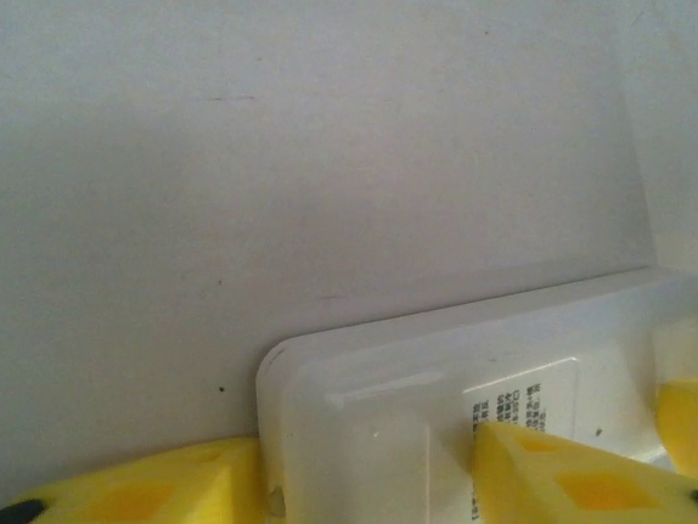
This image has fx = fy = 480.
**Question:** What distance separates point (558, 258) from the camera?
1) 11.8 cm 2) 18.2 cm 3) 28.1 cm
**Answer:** 1) 11.8 cm

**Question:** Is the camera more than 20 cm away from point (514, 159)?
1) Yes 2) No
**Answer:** 2) No

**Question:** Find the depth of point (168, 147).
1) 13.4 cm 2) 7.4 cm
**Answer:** 2) 7.4 cm

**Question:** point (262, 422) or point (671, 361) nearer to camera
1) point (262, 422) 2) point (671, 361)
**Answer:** 1) point (262, 422)

